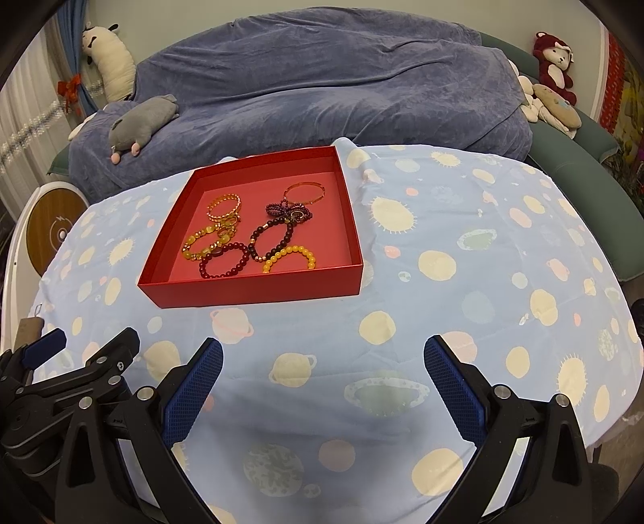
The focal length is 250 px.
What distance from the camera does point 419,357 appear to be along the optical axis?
0.683 feet

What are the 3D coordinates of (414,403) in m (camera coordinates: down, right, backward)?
(0.114, 0.078, -0.183)

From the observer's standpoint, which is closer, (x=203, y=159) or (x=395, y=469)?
(x=395, y=469)

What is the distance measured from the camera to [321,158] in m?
0.37

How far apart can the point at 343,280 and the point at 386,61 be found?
4.102ft

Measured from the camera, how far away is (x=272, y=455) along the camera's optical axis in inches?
6.46

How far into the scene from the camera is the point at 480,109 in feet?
2.45

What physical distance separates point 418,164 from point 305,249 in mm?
284

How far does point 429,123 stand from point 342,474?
1009 mm

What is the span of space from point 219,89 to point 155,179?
597 mm

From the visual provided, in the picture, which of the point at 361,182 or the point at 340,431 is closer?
the point at 340,431

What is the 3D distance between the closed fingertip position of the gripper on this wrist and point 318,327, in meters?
0.11

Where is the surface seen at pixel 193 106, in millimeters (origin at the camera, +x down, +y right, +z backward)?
(-892, -704, -1002)

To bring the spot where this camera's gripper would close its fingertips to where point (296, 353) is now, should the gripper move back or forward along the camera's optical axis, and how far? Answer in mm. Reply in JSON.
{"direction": "forward", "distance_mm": 92}

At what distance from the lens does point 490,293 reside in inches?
9.39

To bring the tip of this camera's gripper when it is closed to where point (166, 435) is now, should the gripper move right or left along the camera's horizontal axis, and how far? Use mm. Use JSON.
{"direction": "left", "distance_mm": 51}

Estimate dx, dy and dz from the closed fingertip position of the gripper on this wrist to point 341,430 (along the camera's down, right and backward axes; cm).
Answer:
(9.5, 1.3, -4.7)

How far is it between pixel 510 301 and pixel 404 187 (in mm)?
231

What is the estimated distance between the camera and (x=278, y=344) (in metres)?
0.23

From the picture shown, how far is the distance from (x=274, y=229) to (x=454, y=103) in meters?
0.99

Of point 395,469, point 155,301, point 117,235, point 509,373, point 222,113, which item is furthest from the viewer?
point 222,113

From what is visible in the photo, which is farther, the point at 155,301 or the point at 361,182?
the point at 361,182

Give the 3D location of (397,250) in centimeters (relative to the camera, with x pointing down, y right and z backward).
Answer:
(-2.4, 8.7, -28.3)

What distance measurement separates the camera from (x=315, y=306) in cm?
24.9

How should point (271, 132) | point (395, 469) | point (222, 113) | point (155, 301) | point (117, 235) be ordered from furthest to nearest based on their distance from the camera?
point (222, 113) → point (271, 132) → point (117, 235) → point (155, 301) → point (395, 469)

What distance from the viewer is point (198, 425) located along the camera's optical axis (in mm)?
178

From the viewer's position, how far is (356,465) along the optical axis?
0.510 ft
